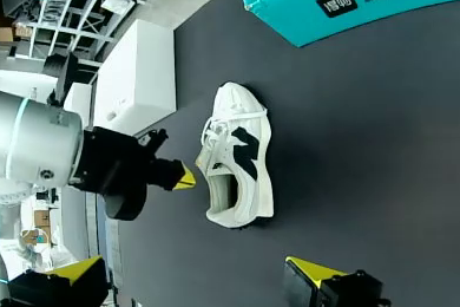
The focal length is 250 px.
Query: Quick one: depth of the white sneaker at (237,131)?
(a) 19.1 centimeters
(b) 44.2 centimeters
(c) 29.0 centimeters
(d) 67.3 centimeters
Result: (b) 44.2 centimeters
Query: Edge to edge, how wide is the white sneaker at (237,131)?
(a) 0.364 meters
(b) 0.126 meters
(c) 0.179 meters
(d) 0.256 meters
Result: (b) 0.126 meters
